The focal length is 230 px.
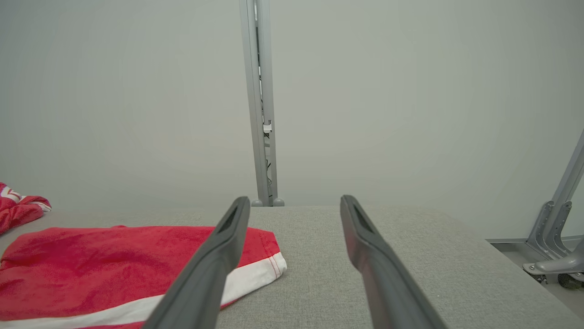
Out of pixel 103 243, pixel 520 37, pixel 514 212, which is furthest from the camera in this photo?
pixel 514 212

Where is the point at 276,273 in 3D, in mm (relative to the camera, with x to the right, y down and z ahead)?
(-17, 131, 265)

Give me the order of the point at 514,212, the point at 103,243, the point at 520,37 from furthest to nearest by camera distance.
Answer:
1. the point at 514,212
2. the point at 520,37
3. the point at 103,243

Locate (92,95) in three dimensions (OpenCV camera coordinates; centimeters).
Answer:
(-55.6, -18.8, 61.5)

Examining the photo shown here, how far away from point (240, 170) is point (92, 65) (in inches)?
19.21

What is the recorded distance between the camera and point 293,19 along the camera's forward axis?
56.3 cm

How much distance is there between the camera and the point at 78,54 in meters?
0.574

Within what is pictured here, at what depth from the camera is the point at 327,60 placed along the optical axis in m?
0.595

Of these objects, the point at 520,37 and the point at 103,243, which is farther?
the point at 520,37

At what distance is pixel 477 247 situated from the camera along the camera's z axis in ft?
1.090

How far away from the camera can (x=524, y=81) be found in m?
0.577

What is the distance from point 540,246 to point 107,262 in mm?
1164

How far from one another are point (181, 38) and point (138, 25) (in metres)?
0.111

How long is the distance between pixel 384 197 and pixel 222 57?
63.2 centimetres

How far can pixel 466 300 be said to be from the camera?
240 mm

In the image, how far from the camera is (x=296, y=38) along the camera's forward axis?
579 millimetres

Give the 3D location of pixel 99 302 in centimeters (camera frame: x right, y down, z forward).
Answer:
(-17.6, 12.9, 19.9)

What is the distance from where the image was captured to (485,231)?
29.66 inches

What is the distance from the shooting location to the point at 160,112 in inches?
25.11

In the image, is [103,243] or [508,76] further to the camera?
[508,76]

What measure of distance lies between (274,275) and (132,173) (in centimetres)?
64.9

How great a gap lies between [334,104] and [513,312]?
1.748ft

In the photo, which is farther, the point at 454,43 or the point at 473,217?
the point at 473,217
